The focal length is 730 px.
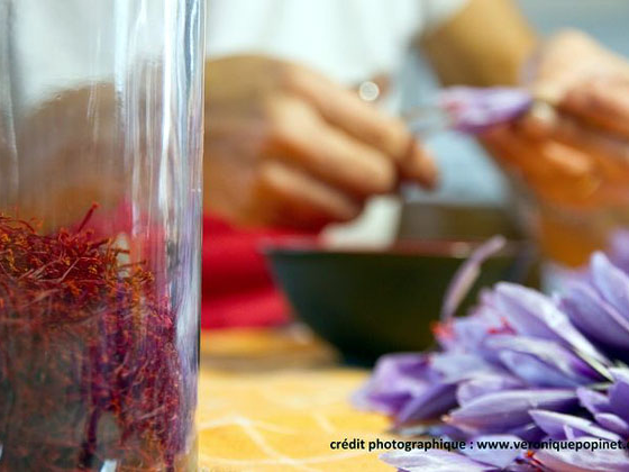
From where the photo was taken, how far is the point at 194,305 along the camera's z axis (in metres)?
0.23

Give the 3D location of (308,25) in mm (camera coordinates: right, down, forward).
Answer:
(-8, -289, 1009)

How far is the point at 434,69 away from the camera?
1182mm

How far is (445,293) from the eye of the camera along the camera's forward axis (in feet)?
1.47

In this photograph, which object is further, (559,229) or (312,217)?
(559,229)

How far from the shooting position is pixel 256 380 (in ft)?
1.37

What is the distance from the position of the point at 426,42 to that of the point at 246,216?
72cm

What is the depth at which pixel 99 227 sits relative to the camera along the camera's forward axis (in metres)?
0.21

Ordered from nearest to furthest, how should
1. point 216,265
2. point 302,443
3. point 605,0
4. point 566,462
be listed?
1. point 566,462
2. point 302,443
3. point 216,265
4. point 605,0

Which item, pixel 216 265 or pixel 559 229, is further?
pixel 559 229

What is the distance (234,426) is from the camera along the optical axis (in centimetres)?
28

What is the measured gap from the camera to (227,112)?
60 centimetres

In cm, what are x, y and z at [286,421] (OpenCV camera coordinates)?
(-1, 8, 30)

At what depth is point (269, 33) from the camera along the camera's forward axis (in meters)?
0.99

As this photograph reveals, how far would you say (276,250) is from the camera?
497 millimetres

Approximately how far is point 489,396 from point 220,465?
0.09m

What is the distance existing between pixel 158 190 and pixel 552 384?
14 centimetres

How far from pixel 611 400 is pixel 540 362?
3 cm

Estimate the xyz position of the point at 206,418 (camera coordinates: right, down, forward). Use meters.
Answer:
(-0.04, 0.07, 0.30)

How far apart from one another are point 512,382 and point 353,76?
2.56ft

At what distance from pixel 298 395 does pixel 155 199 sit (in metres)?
0.19

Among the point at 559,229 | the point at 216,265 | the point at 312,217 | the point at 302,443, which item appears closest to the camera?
the point at 302,443
